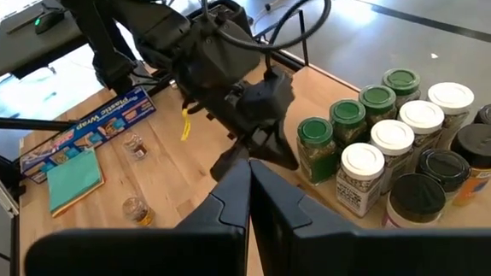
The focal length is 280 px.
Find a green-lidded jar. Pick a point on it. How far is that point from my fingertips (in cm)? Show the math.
Where the fingertips would meet: pixel (249, 170), depth ≈ 10.9 cm
Green-lidded jar: pixel (317, 148), depth ≈ 35.9 cm
Ahead = object depth - fingertip depth = 35.9 - 10.9 = 25.0 cm
Right of the fingertips ≈ 11.2 cm
Down from the fingertips ≈ 1.4 cm
Total distance = √(ahead² + right² + down²) = √(25.0² + 11.2² + 1.4²) = 27.4 cm
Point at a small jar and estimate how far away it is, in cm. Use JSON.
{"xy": [450, 95], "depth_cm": 33.6}
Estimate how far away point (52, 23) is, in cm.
101.3
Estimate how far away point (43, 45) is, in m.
0.919
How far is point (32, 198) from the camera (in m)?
0.660
